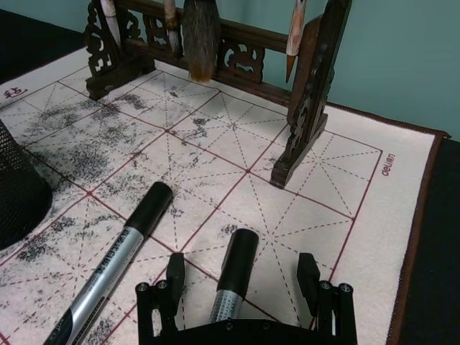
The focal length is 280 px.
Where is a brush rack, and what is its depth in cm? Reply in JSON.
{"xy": [113, 66], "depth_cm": 34.5}
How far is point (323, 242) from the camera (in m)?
0.212
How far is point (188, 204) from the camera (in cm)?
23.6
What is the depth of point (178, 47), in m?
0.277
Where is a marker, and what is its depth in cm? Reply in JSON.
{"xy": [70, 330], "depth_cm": 15.9}
